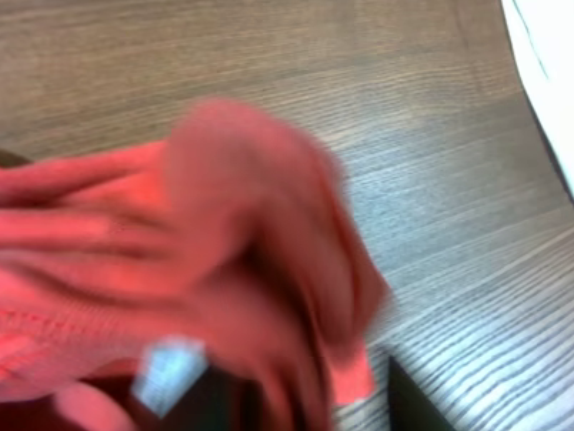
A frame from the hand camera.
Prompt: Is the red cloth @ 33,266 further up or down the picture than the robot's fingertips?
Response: up

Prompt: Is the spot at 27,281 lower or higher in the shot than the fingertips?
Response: higher

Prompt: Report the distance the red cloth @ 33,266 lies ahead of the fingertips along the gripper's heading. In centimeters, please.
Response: approximately 9.1 cm

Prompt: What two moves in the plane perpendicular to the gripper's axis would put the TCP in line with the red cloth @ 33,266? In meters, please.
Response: 0.115 m left; 0.036 m down

